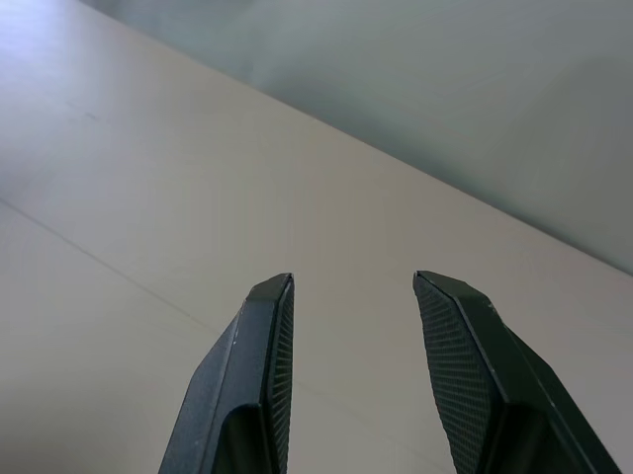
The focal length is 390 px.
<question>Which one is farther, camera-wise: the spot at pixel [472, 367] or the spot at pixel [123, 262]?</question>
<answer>The spot at pixel [123, 262] is more distant.</answer>
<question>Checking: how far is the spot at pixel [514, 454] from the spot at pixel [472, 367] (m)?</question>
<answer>It's about 0.014 metres.</answer>
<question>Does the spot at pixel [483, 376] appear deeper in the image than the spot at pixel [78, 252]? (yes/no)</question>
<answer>no</answer>
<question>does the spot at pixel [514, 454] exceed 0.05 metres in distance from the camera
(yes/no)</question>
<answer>yes</answer>
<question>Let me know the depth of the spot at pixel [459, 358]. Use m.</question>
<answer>The spot at pixel [459, 358] sits about 0.073 metres away.</answer>
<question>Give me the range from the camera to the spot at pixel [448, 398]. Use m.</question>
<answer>0.078 metres, roughly.</answer>
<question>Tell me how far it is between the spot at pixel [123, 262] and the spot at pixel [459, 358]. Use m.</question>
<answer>Best guess: 0.305 metres.</answer>
